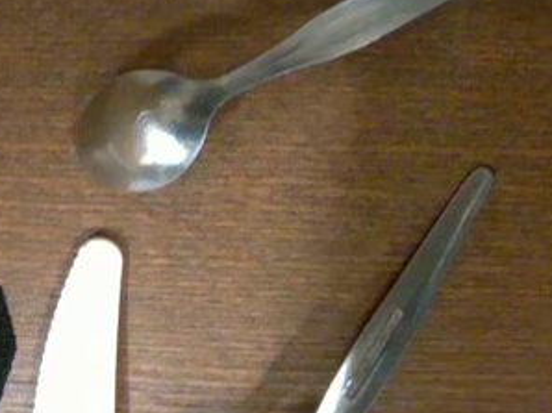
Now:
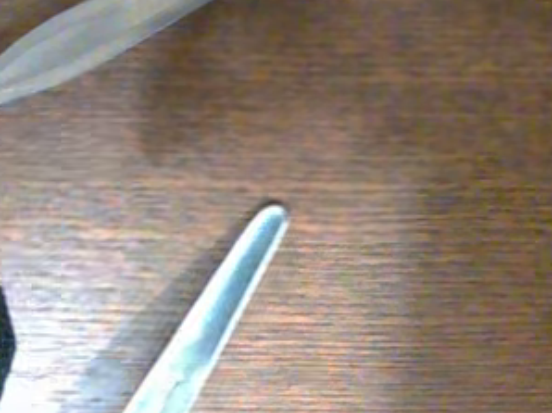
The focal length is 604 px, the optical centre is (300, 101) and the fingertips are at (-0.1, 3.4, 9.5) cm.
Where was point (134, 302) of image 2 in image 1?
[356, 253]
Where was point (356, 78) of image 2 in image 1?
out of view
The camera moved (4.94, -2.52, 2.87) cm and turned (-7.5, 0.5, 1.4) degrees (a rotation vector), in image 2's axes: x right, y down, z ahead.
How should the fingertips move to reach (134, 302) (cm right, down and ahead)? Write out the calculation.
Same point in image 1: (356, 253)
Lens distortion: small
Without the rotation = (356, 253) rotated by (7.5, -0.5, -1.4) degrees = (352, 170)
Disparity in x = 352 − 134 = 218 px
Pixels from centre = 352 − 300 = 52 px
Depth = (focal length × move right − pixels from centre × move ahead) ÷ disparity = (604 × 4.94 − 52 × 2.87) ÷ 218 = (2983.76 − 149.24) ÷ 218 = 2834.52 ÷ 218 = 13.0 cm
Right of the camera = (x − centre x) × depth ÷ focal length = (134 − 300) × 13.0 ÷ 604 = -3.6 cm
Down from the camera = (y − centre y) × depth ÷ focal length = (302 − 101) × 13.0 ÷ 604 = 4.3 cm
From the fingertips = (right, down, depth) − fingertips = (-3.6, 4.3, 13.0) − (-0.1, 3.4, 9.5) = (-3.5, 0.9, 3.5) cm
If I closed now, would that point be between the fingertips? no
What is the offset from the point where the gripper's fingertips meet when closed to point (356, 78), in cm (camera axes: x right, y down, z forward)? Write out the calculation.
Same point in image 1: out of view, so can't triangulate
Depth ≈ 11.7 cm
Right of the camera = (x − centre x) × depth ÷ focal length = (356 − 300) × 11.7 ÷ 604 = 1.1 cm
Down from the camera = (y − centre y) × depth ÷ focal length = (78 − 101) × 11.7 ÷ 604 = -0.4 cm
From the fingertips = (right, down, depth) − fingertips = (1.1, -0.4, 11.7) − (-0.1, 3.4, 9.5) = (1.2, -3.8, 2.2) cm
If I closed now, would that point be between the fingertips? no
